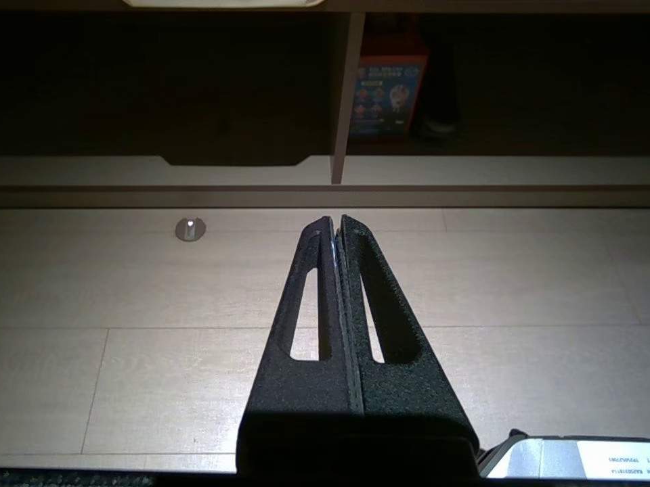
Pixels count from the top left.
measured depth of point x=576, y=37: 43.1 in
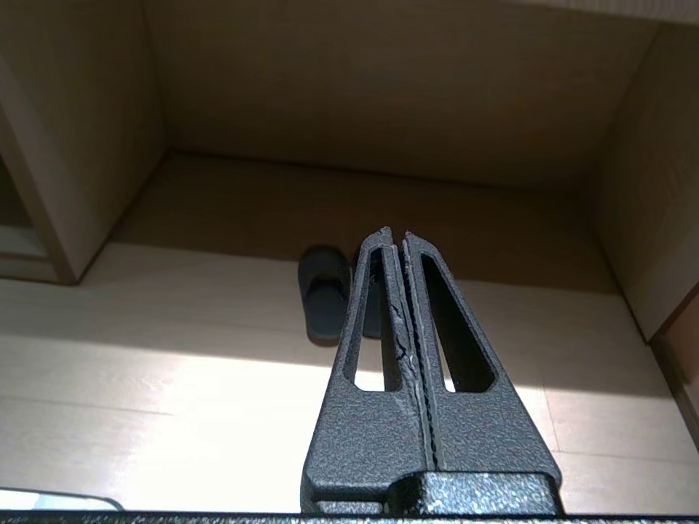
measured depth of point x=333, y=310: 36.4 in
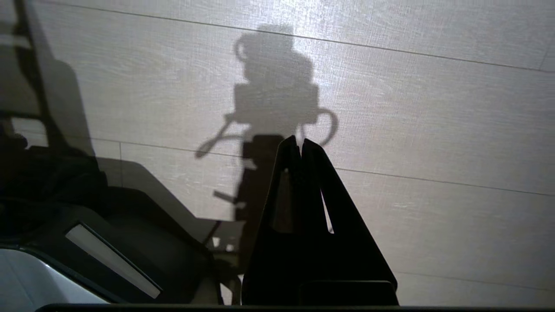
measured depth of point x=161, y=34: 16.0 in
